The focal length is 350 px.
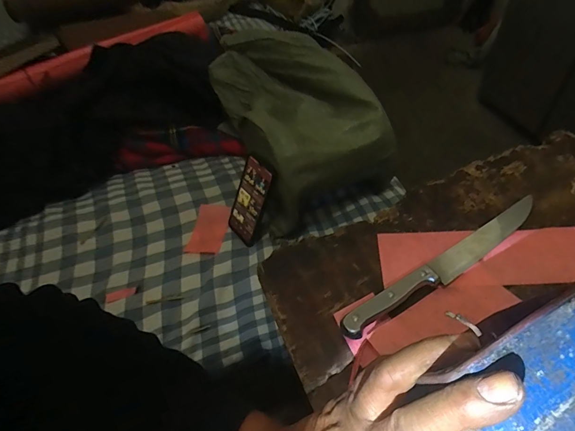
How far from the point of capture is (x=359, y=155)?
586mm

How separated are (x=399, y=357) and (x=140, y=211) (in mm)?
673

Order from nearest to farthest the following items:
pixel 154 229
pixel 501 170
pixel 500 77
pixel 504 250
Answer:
pixel 504 250 → pixel 501 170 → pixel 154 229 → pixel 500 77

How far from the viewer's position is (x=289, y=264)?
394mm

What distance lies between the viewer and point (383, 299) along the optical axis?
1.095 feet

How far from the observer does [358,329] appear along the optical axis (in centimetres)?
31.8

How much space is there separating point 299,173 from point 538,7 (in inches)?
48.40

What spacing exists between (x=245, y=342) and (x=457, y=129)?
126.7cm

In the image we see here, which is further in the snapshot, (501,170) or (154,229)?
(154,229)

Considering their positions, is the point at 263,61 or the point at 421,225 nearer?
the point at 421,225

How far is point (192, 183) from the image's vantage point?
79.1 cm

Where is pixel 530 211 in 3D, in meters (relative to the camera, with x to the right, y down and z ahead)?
(0.297, -0.005, 0.395)

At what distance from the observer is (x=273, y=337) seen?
0.564 metres

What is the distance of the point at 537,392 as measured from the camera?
0.501 feet

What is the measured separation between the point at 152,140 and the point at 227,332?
0.514m

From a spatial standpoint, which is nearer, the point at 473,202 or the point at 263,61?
the point at 473,202

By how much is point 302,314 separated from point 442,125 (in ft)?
4.291

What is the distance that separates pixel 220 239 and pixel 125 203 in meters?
0.242

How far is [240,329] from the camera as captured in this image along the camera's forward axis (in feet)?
1.869

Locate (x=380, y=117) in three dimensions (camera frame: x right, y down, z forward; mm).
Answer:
(167, -175, 605)

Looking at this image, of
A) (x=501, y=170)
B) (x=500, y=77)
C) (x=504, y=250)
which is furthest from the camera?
(x=500, y=77)

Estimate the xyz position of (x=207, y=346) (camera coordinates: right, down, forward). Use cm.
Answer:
(-12.3, 20.6, 56.4)

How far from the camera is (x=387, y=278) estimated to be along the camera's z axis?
364mm
